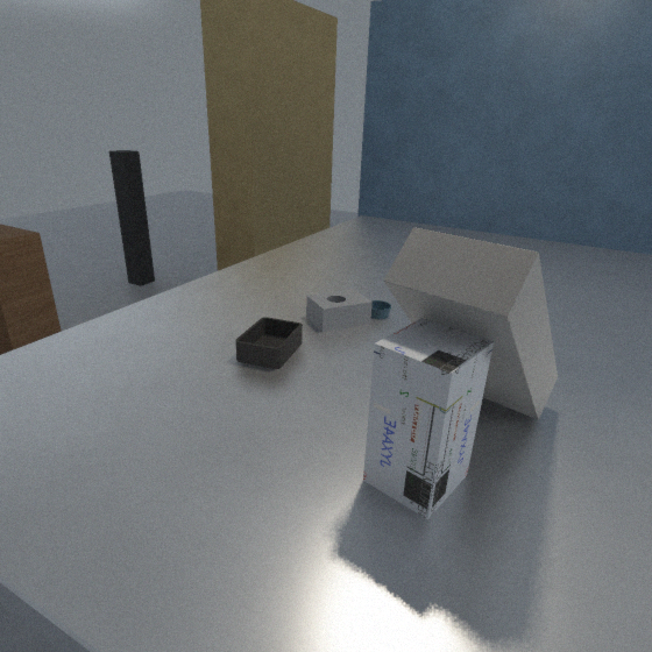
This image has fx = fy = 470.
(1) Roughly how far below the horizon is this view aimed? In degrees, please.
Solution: 24
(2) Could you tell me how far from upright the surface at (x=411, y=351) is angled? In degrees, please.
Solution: 88
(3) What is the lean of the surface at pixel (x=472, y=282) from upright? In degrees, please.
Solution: 45
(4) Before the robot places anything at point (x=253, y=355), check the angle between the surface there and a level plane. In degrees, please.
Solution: 90
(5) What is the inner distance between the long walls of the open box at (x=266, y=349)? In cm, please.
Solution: 4.9
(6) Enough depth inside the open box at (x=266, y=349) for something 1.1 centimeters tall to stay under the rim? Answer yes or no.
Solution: Yes.
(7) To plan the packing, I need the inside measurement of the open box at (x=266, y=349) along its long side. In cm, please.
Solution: 7.1
